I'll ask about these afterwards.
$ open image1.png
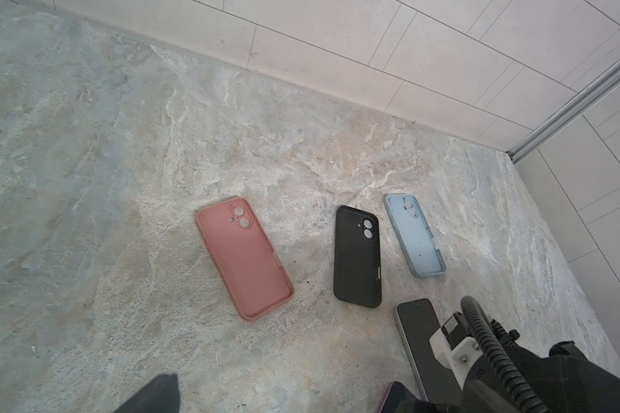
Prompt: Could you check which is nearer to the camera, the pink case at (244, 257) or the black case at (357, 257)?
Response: the pink case

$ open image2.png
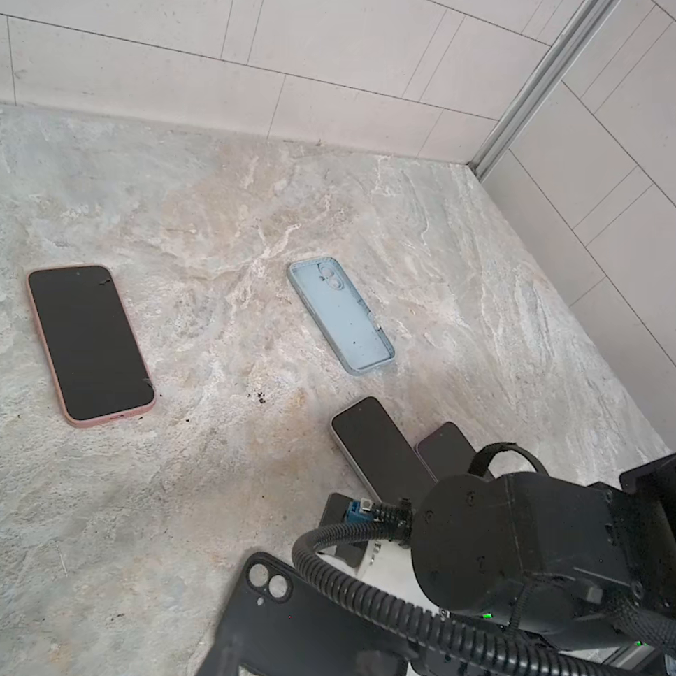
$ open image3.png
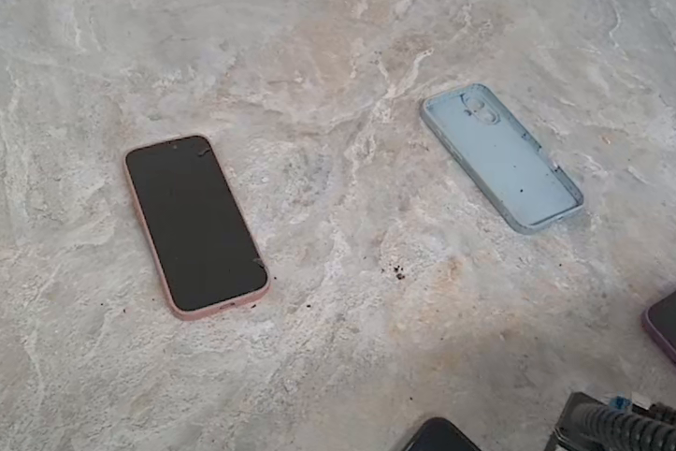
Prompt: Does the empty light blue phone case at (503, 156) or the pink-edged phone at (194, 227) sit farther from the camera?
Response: the empty light blue phone case

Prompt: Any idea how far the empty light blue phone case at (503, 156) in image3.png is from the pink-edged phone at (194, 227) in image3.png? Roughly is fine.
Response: around 279 mm

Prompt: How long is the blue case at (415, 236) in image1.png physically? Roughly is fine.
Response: around 152 mm

